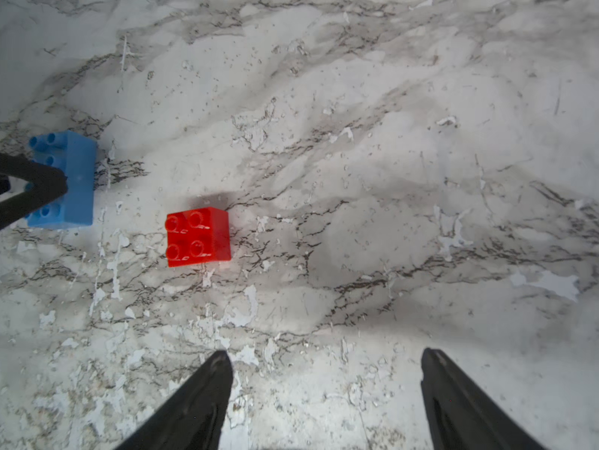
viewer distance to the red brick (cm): 15.1
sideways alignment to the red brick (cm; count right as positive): -7.5
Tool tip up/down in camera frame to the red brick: up
